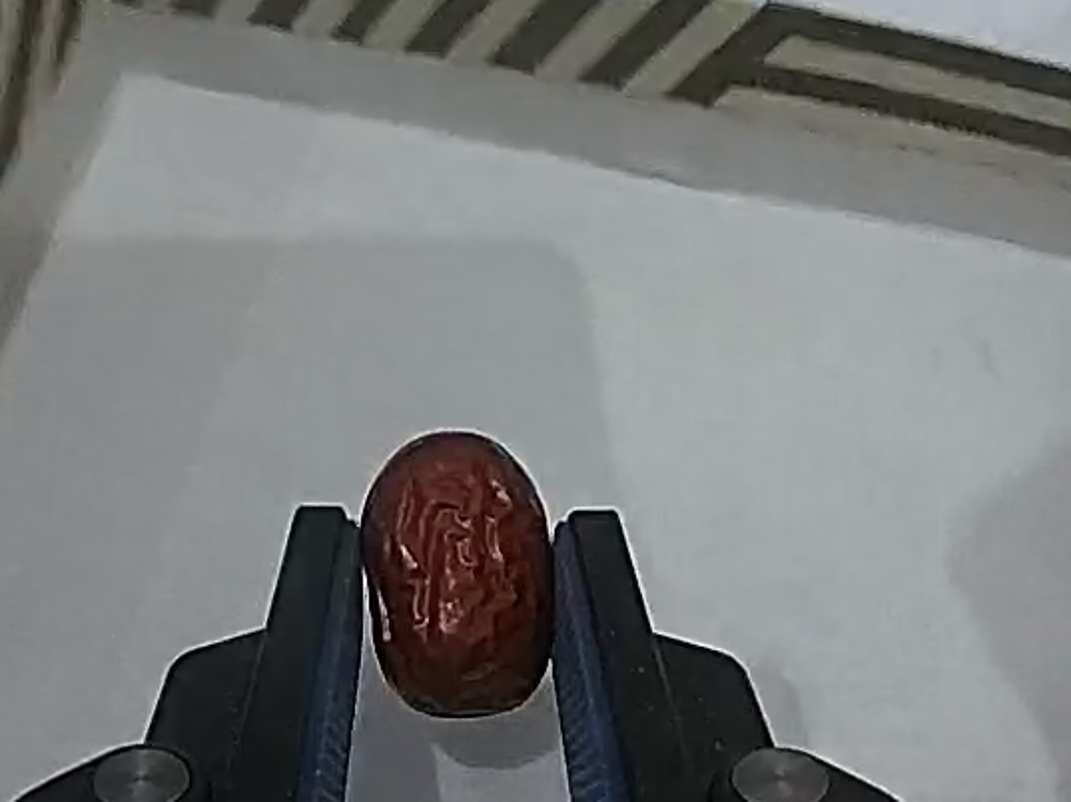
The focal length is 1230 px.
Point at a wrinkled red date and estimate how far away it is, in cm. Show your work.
Location: (457, 539)
Edges: (449, 431), (465, 714)
Apparent size = sqrt((465 - 449)^2 + (714 - 431)^2) = 283 px
Real size ≈ 2.8 cm
Distance from the camera = focal length * real size / apparent size = 1230 * 2.8 / 283 = 12.2 cm
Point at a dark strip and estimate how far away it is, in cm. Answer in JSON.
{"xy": [778, 78], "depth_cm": 15.4}
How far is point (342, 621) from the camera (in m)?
0.103
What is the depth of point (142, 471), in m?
0.157
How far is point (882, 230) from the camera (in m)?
0.167
